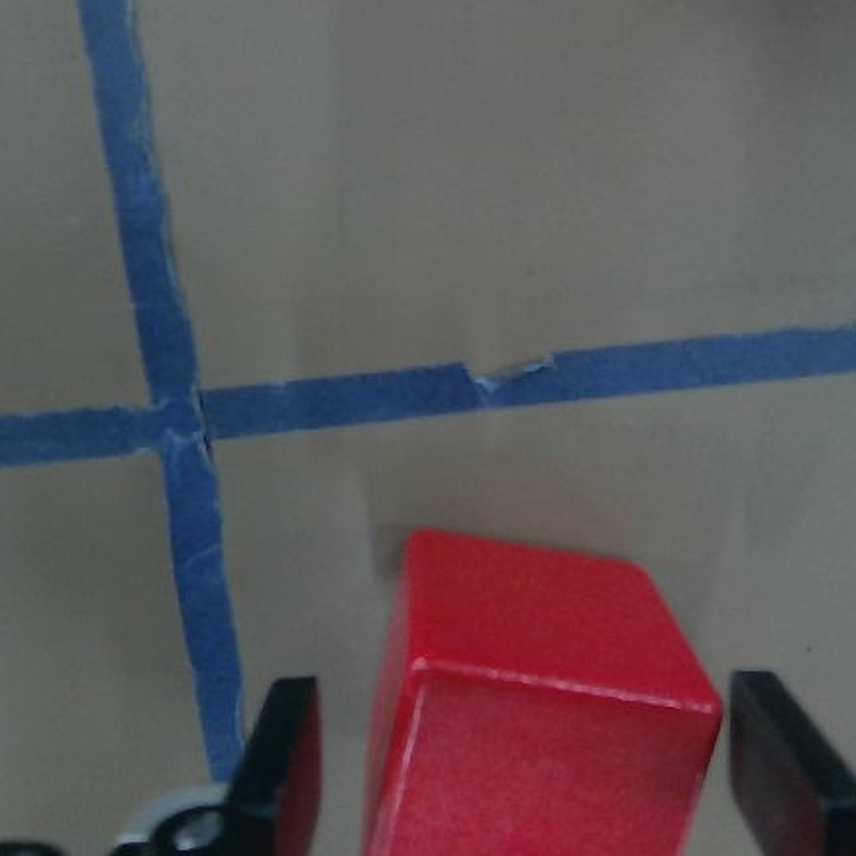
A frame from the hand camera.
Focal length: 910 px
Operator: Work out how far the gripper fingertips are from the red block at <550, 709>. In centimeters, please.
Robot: 2.7 cm
